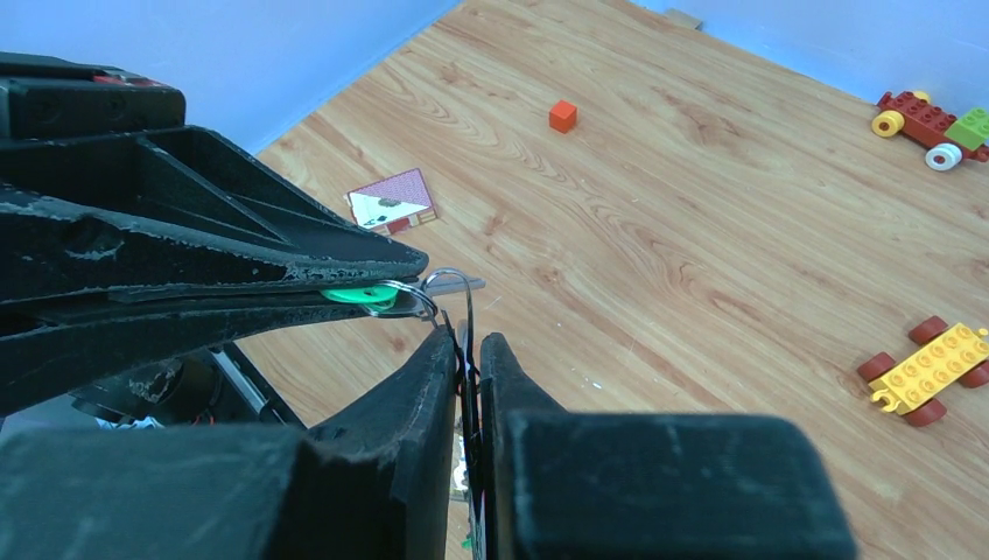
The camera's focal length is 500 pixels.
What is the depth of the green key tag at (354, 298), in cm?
13.4
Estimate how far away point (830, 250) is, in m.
0.509
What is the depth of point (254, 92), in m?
0.677
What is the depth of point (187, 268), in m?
0.107
